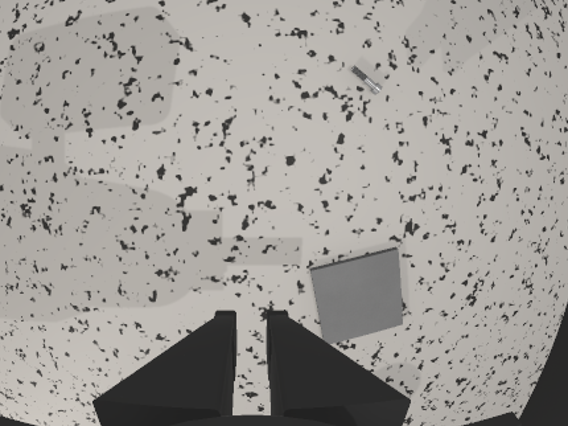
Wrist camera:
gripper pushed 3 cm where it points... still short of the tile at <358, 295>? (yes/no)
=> yes
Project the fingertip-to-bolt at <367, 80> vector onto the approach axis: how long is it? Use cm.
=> around 6.5 cm
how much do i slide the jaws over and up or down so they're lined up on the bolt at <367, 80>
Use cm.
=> right by 5.9 cm, up by 9.9 cm
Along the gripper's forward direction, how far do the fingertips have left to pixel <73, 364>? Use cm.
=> around 7.5 cm
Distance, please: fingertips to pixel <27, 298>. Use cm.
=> around 17.4 cm
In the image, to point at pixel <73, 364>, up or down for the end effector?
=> down
